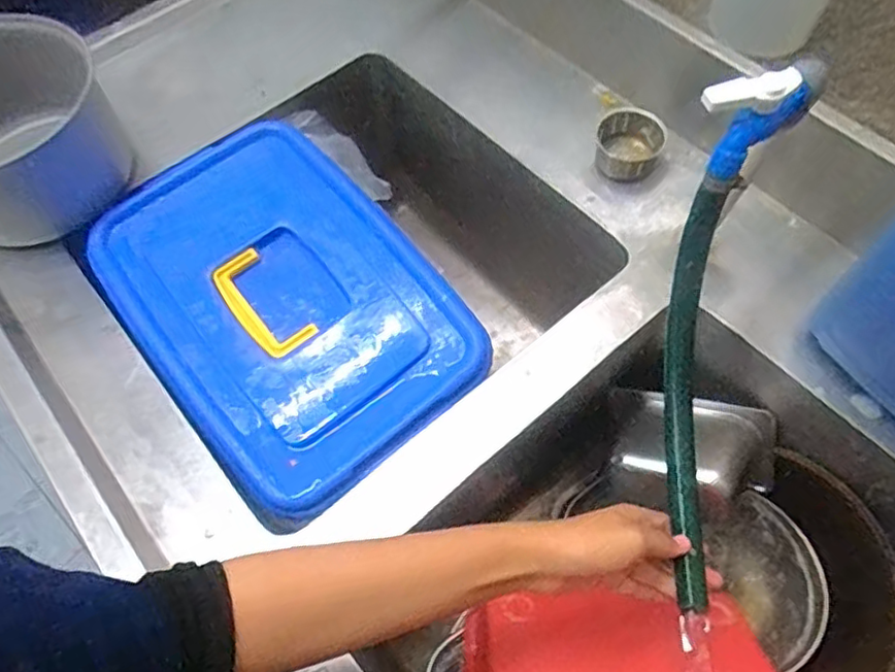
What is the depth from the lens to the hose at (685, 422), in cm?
49.1
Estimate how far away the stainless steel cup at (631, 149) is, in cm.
71.5
